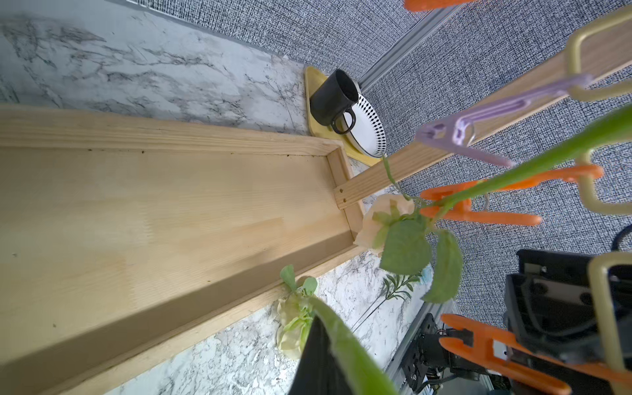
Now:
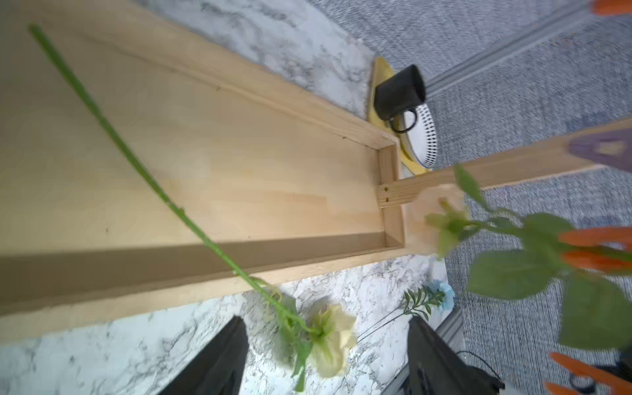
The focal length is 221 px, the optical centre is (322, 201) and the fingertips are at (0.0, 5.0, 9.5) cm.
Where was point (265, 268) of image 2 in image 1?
[231, 305]
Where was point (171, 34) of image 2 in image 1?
[73, 120]
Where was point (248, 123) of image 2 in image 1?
[183, 174]
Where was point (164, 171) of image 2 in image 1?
[101, 249]
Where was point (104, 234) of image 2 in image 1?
[53, 330]
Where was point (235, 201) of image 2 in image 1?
[186, 252]
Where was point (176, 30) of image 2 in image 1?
[77, 116]
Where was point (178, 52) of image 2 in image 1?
[87, 134]
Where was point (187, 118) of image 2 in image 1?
[114, 190]
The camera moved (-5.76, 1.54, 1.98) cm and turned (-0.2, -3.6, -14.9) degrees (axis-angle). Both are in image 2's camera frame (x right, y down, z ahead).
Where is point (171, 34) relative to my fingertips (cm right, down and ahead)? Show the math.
Match in image 1: (73, 120)
Lens distortion: small
Without the rotation = (73, 120) rotated by (0.2, 3.6, 14.9) degrees = (129, 68)
Disparity in x = 129 − 171 = -42 px
Pixels from centre = 129 − 322 = -193 px
Depth = (focal length × move right − pixels from centre × move ahead) / disparity = (221 × (-5.76) − (-193) × 1.98) / (-42) = (-1272.96 − (-382.14)) / (-42) = -890.82 / (-42) = 21.2 cm
Right of the camera ≈ -14.6 cm
Down from the camera ≈ -15.1 cm
From the fingertips = (right, down, depth) − fingertips = (-14.6, -15.1, 21.2) − (0.0, 5.0, 9.5) = (-14.6, -20.1, 11.7) cm
Between the fingers? no
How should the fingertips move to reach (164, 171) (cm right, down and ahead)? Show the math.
Match in image 1: (101, 249)
Lens distortion: small
Without the rotation = (101, 249) rotated by (0.2, 3.6, 14.9) degrees = (123, 192)
Disparity in x = 123 − 164 = -41 px
Pixels from centre = 123 − 322 = -199 px
Depth = (focal length × move right − pixels from centre × move ahead) / disparity = (221 × (-5.76) − (-199) × 1.98) / (-41) = (-1272.96 − (-394.02)) / (-41) = -878.94 / (-41) = 21.4 cm
Right of the camera ≈ -15.4 cm
Down from the camera ≈ -2.7 cm
From the fingertips = (right, down, depth) − fingertips = (-15.4, -2.7, 21.4) − (0.0, 5.0, 9.5) = (-15.4, -7.7, 11.9) cm
Between the fingers? no
